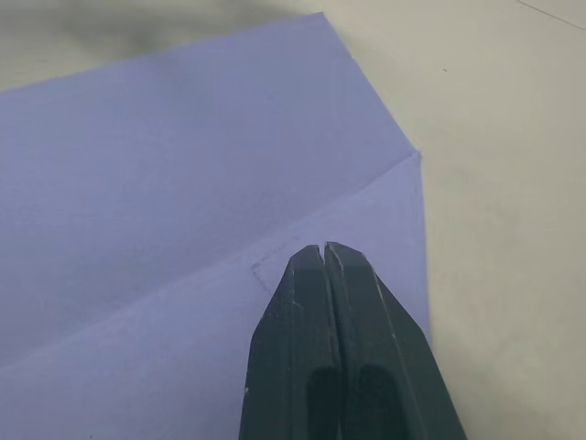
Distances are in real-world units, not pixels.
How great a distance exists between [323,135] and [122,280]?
8.0 cm

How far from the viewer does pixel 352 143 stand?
12.6cm

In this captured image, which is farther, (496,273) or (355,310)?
(496,273)

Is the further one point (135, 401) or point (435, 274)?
point (435, 274)

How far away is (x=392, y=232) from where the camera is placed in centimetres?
10.7

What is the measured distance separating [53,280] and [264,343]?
0.214ft

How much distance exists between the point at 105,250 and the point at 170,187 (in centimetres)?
2.6

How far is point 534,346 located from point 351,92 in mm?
103

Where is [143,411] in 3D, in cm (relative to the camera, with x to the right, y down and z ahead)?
(-3.4, 4.4, 8.0)

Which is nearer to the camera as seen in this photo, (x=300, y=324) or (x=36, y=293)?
(x=300, y=324)

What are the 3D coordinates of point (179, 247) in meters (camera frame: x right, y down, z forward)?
(-0.032, 0.008, 0.102)

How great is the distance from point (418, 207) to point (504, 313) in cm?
4.0

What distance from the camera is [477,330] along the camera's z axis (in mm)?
103

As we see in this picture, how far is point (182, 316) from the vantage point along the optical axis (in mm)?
92

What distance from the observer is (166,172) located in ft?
0.36

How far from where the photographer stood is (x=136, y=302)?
9.3 cm

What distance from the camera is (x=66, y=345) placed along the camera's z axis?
86 mm

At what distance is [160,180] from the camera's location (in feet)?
0.36

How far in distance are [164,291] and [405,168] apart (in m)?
0.09

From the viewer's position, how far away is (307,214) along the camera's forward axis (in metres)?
0.11

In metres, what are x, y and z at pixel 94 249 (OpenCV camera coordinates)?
(-0.055, 0.009, 0.098)
